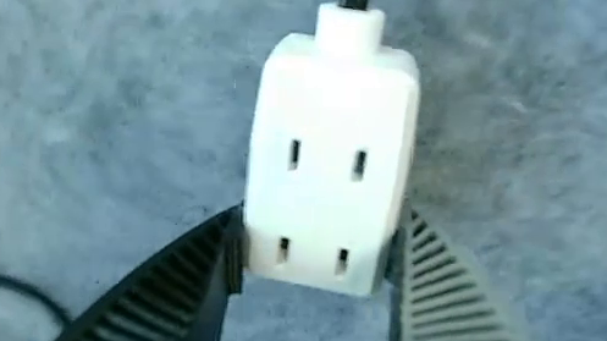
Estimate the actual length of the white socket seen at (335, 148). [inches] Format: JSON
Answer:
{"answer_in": 2.4}
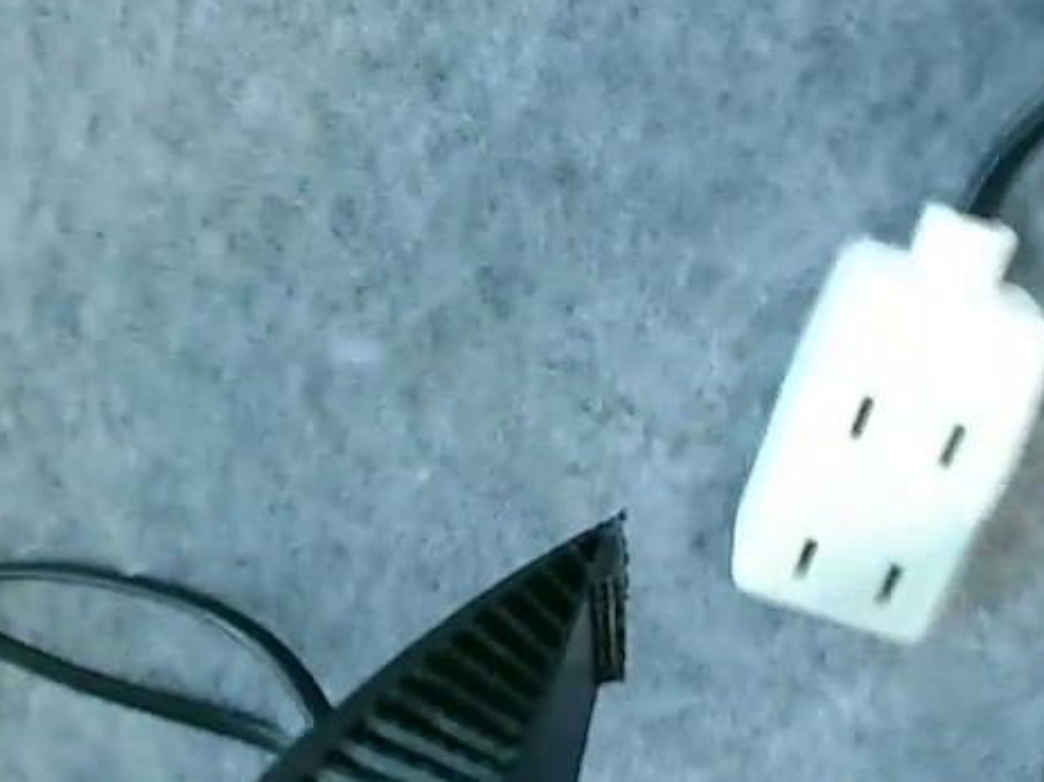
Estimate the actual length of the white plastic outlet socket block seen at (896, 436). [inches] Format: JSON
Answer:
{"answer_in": 2.2}
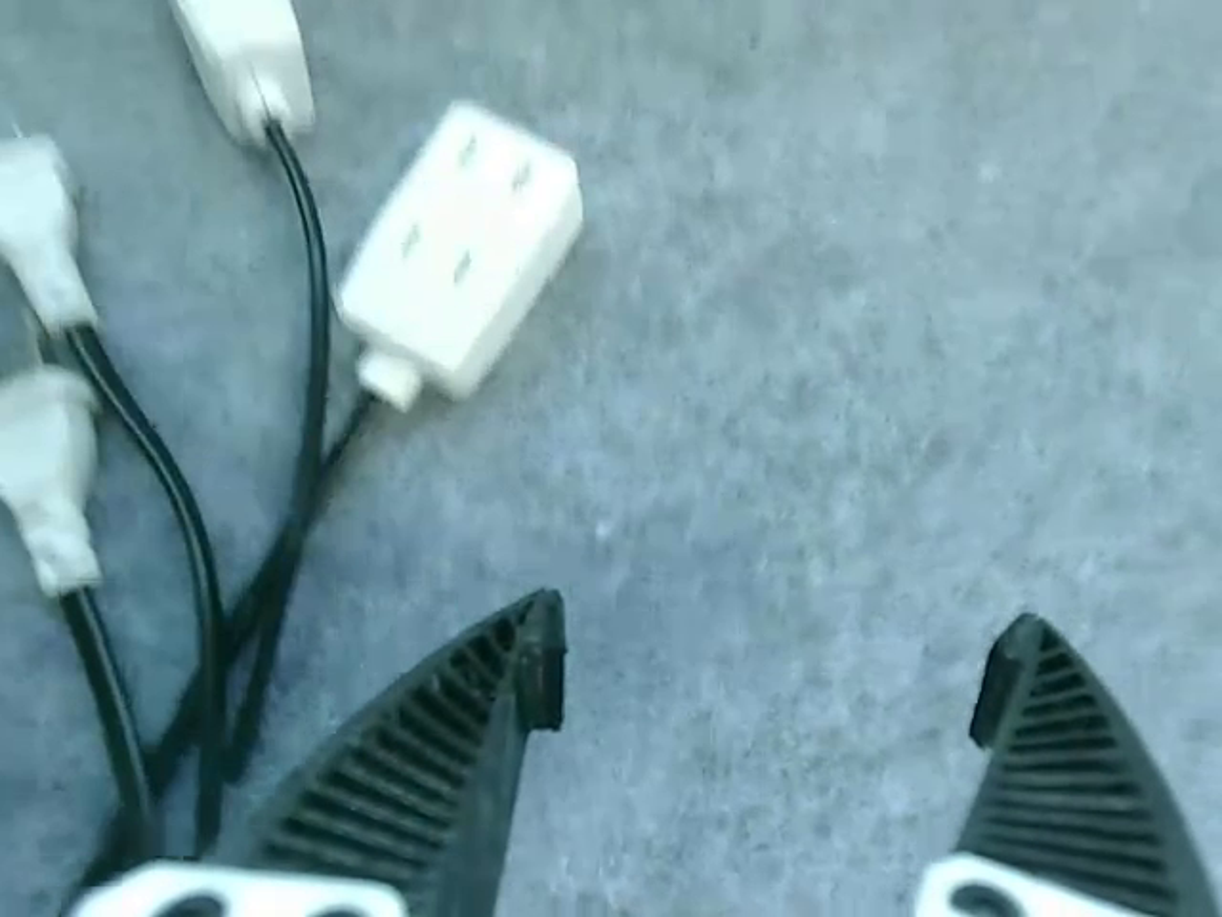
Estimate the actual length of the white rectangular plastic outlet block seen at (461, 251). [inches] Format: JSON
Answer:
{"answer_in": 2.3}
